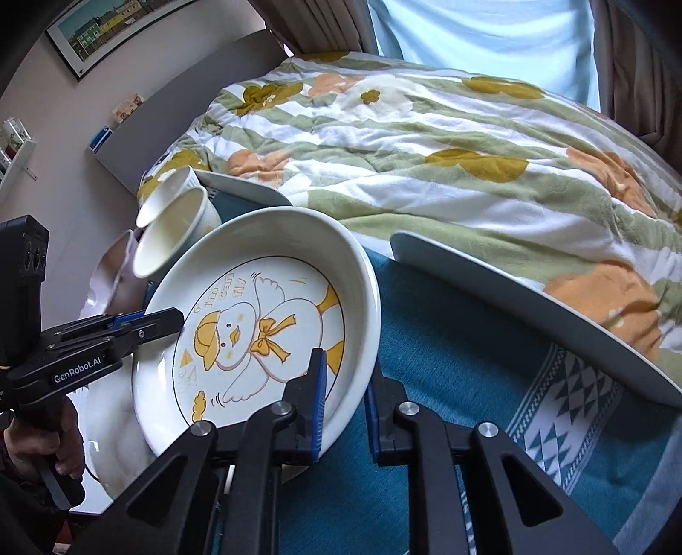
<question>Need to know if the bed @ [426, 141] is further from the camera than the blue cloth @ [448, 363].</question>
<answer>yes</answer>
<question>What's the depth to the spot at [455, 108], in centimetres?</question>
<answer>52.6 centimetres</answer>
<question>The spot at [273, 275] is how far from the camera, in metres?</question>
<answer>0.167 metres</answer>
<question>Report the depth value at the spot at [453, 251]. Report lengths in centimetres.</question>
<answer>13.2 centimetres</answer>
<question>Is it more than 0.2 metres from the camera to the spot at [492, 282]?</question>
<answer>no</answer>
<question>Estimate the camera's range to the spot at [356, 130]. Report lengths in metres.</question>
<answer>0.593 metres</answer>
